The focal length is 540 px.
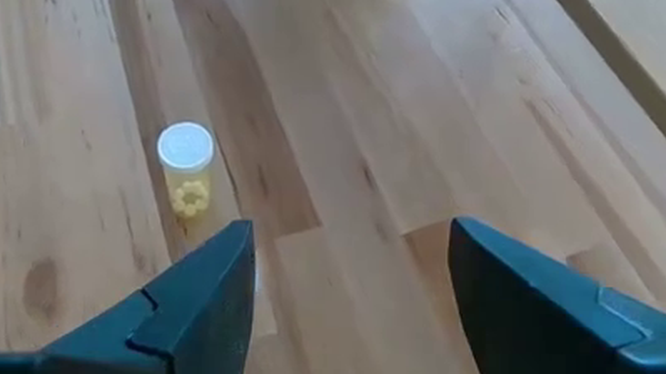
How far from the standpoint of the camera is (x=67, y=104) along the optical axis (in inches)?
12.91

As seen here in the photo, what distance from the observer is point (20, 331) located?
0.264 meters

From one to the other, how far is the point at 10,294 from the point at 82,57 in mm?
159

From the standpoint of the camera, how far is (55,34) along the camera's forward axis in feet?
1.154

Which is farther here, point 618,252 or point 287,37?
point 287,37

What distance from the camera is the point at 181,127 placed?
0.264 m

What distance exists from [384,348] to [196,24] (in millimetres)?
251

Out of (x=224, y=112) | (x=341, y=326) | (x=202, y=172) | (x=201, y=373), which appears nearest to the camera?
(x=201, y=373)

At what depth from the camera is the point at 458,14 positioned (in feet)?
1.418

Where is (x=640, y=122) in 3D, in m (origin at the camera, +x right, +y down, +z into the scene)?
(0.229, -0.049, 0.409)

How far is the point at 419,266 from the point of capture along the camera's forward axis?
0.321 meters

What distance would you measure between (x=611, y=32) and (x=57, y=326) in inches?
11.41

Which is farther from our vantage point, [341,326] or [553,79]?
[553,79]

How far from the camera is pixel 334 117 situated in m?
0.360

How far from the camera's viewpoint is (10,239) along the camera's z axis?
28.3 cm

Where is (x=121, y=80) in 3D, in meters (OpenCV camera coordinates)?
(-0.138, -0.069, 0.343)

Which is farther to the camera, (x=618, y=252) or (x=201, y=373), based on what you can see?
(x=618, y=252)

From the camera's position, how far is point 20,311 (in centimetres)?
26.8

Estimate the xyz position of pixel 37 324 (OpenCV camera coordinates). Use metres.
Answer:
(-0.147, 0.068, 0.267)

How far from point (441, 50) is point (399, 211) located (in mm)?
144

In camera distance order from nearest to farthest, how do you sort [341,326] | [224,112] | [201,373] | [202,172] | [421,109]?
[201,373], [202,172], [341,326], [224,112], [421,109]

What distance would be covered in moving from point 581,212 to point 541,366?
0.314 m

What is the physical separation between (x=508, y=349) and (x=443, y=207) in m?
0.261
